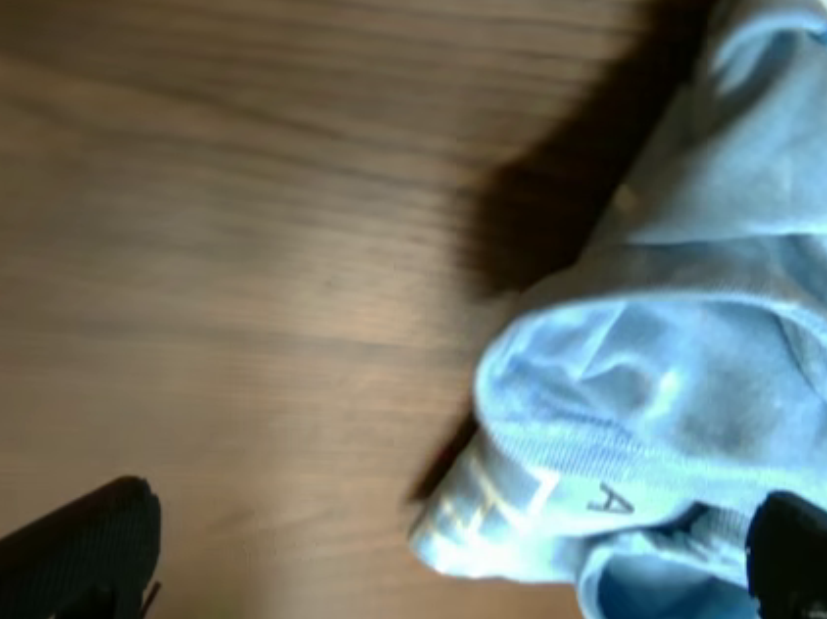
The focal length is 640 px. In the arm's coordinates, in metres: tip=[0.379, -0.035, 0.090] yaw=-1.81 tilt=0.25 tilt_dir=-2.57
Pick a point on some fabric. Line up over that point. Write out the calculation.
Fabric: pixel (798, 308)
Going straight down, the gripper lands at: (391, 199)
Error right in the image ≈ 0.078 m
Error up in the image ≈ 0.004 m
Image right, in the arm's axes = (cos(yaw), sin(yaw)) = (cos(-1.81), sin(-1.81)) = (-0.237, -0.972)
Image up, in the arm's axes = (-sin(yaw), cos(yaw)) = (0.972, -0.237)
Move = error right * image right + error up * image up = 0.078 * (-0.237, -0.972) + 0.004 * (0.972, -0.237) = (-0.015, -0.077) m
Target = tip + move = (0.379, -0.035) + (-0.015, -0.077) = (0.364, -0.112) m
Distance to move = sqrt((-0.015)^2 + (-0.077)^2) = 0.078 m
Lined up already (within 0.02 m)? 0.078 >= 0.02, so no
